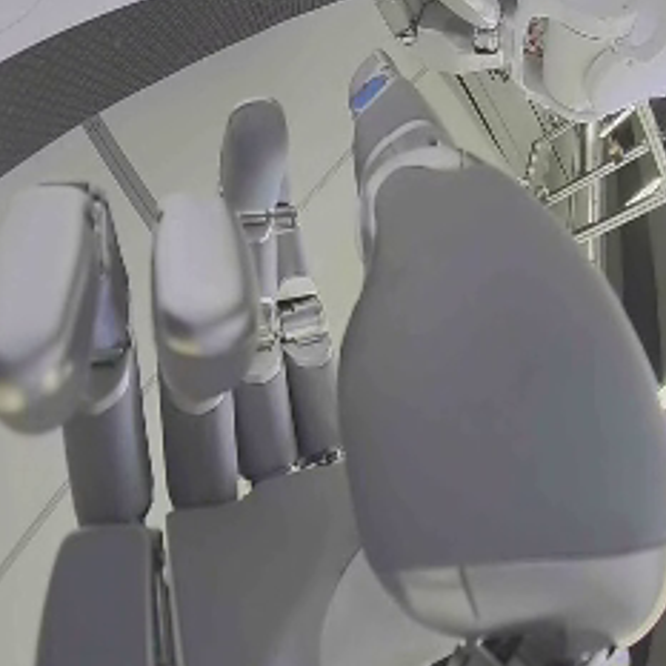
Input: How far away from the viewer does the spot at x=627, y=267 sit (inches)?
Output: Around 102.1 in.
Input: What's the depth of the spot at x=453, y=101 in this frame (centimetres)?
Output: Around 121.5 cm.
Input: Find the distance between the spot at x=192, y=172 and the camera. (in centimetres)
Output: Around 105.4 cm.
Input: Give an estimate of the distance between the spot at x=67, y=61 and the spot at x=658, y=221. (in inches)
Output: Around 144.6 in.
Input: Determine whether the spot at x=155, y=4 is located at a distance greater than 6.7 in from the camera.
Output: Yep.
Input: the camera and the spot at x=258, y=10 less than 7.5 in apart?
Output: Nope.
